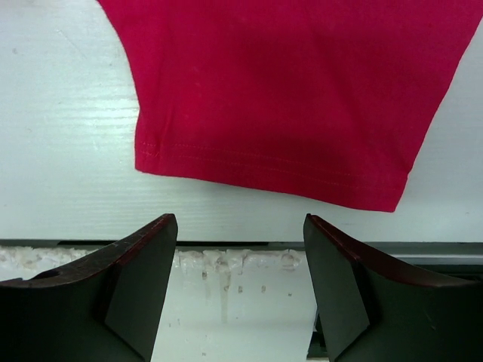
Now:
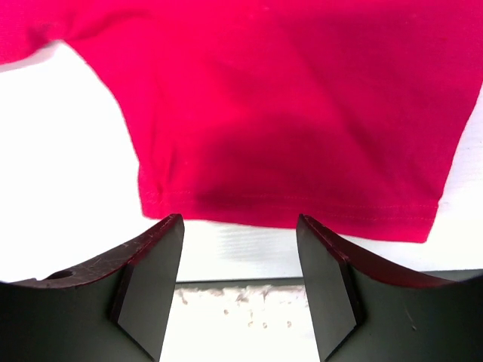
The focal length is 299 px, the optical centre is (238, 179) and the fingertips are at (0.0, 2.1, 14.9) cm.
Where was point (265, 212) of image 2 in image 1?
[256, 173]
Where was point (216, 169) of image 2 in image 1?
[216, 126]
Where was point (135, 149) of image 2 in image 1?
[137, 97]
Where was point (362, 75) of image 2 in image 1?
[359, 49]
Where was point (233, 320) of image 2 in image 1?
[211, 283]
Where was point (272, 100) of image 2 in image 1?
[276, 62]
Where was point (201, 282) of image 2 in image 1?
[183, 245]
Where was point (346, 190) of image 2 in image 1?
[333, 158]
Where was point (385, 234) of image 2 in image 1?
[363, 203]
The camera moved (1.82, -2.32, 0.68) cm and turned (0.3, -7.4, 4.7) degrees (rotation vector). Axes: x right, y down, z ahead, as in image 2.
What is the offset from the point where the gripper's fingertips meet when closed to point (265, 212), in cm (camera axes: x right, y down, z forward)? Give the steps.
Match in image 1: (256, 173)
Lens distortion: small
Without the rotation = (256, 173) rotated by (-0.3, 7.4, -4.7) degrees = (295, 171)
Disparity in y = 171 - 212 = -41 px
Pixels from centre = 171 - 179 = -8 px
Depth = (focal length * move down - pixels from centre * move ahead) / disparity = (299 * (-2.32) - (-8) * 0.68) / (-41) = (-693.68 - (-5.44)) / (-41) = -688.24 / (-41) = 16.8 cm
Right of the camera = (x - centre x) * depth / focal length = (265 - 238) * 16.8 / 299 = 1.5 cm
Down from the camera = (y - centre y) * depth / focal length = (212 - 179) * 16.8 / 299 = 1.9 cm
From the fingertips = (right, down, depth) - fingertips = (1.5, 1.9, 16.8) - (0.0, 2.1, 14.9) = (1.5, -0.2, 1.9) cm
Would the fingertips close on that exact spot? maybe
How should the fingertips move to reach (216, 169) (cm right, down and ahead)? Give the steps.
Match in image 1: (216, 126)
Lens distortion: small
Without the rotation = (216, 126) rotated by (-0.3, 7.4, -4.7) degrees = (250, 128)
Disparity in y = 128 - 169 = -41 px
Pixels from centre = 128 - 179 = -51 px
Depth = (focal length * move down - pixels from centre * move ahead) / disparity = (299 * (-2.32) - (-51) * 0.68) / (-41) = (-693.68 - (-34.68)) / (-41) = -659 / (-41) = 16.1 cm
Right of the camera = (x - centre x) * depth / focal length = (216 - 238) * 16.1 / 299 = -1.2 cm
Down from the camera = (y - centre y) * depth / focal length = (169 - 179) * 16.1 / 299 = -0.5 cm
From the fingertips = (right, down, depth) - fingertips = (-1.2, -0.5, 16.1) - (0.0, 2.1, 14.9) = (-1.2, -2.6, 1.2) cm
Would the fingertips close on that exact spot? no
